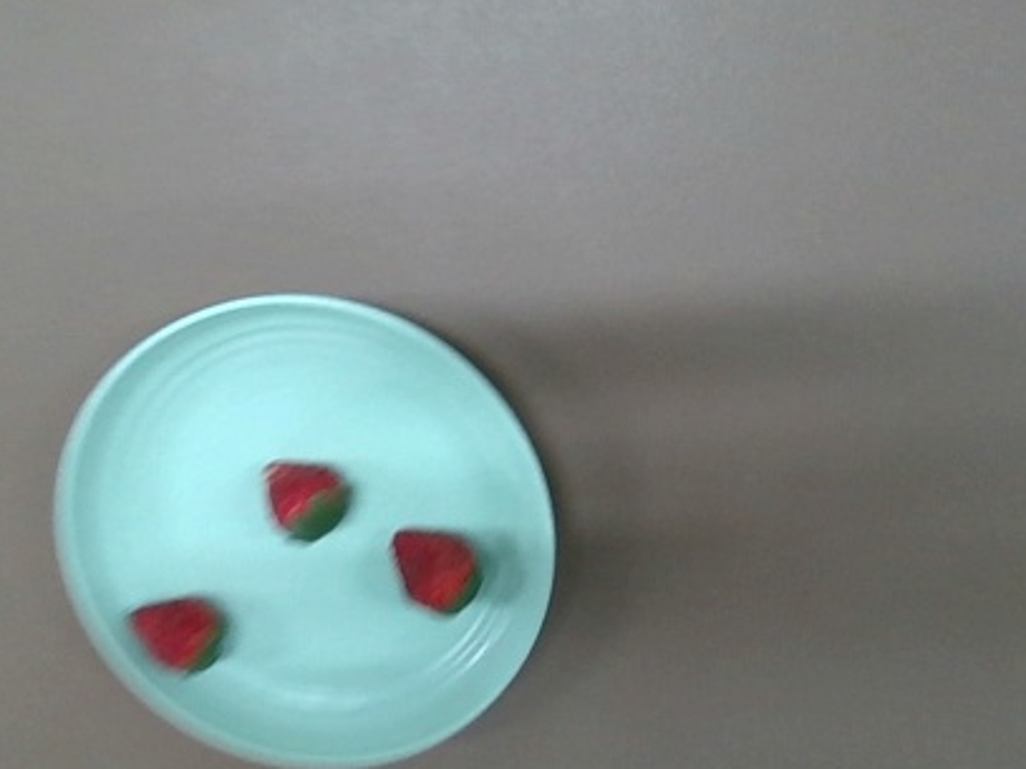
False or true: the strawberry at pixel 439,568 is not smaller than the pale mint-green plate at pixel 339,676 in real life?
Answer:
false
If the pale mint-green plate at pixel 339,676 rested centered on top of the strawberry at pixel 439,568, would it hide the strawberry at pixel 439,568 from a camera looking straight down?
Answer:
yes
